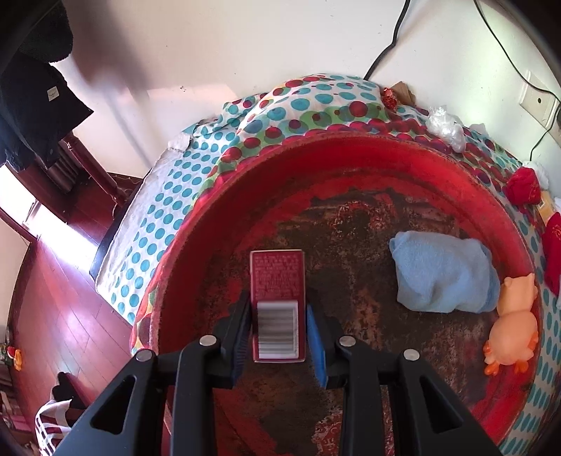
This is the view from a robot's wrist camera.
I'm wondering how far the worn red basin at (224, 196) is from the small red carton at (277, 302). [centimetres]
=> approximately 8.8 cm
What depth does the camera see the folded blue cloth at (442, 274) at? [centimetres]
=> approximately 10.8 cm
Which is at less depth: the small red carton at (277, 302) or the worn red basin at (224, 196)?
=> the small red carton
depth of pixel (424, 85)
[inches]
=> approximately 9.1 in
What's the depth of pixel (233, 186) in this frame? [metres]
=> approximately 0.158 m
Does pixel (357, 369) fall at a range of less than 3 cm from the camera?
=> no
